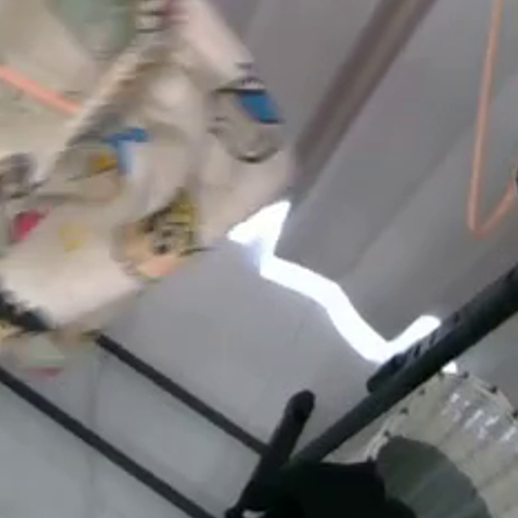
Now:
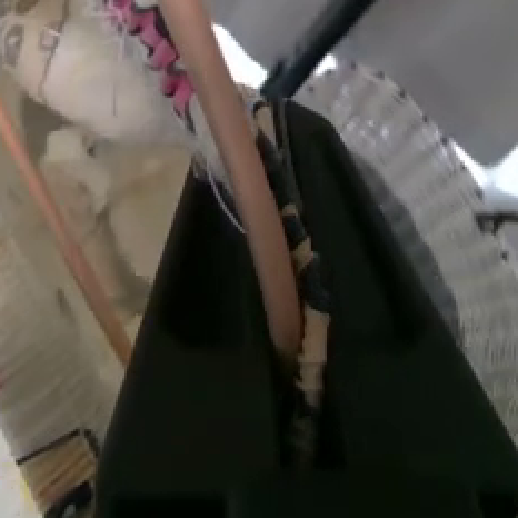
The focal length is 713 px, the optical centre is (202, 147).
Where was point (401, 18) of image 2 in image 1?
[512, 324]
